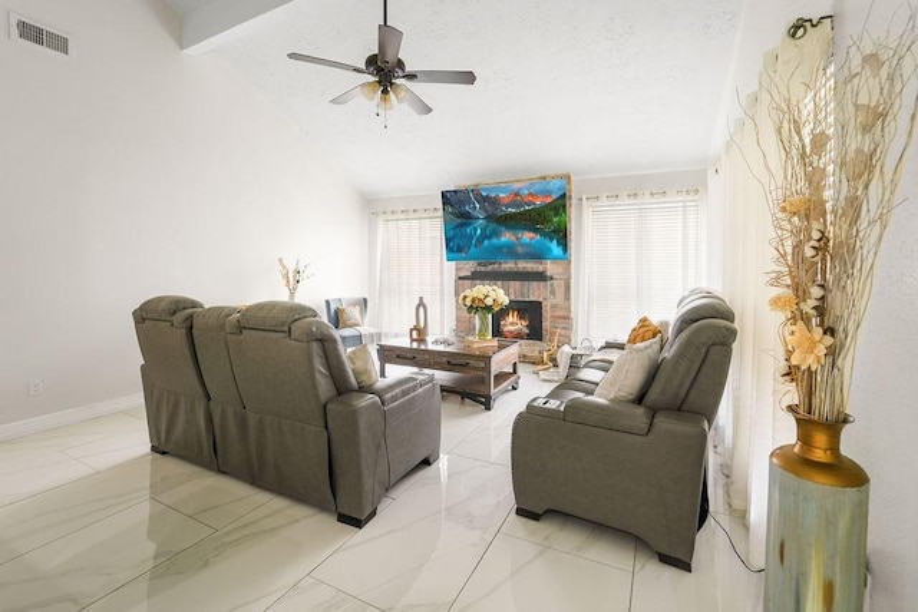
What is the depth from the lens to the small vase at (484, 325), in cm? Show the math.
Edges: (483, 310), (482, 340)
Physical size across the line of sight ≈ 30.5 cm
Size in the image = √((483 - 482)² + (340 - 310)²) = 30 px
Focal length ≈ 410 px
Distance = focal length × physical size / size in the image = 410 × 30.5 / 30 = 416.8 cm
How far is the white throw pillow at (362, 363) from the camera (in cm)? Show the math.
Edges: (358, 345), (370, 386)
Physical size across the line of sight ≈ 25.1 cm
Size in the image = √((370 - 358)² + (386 - 345)²) = 43 px
Distance = focal length × physical size / size in the image = 410 × 25.1 / 43 = 239.3 cm
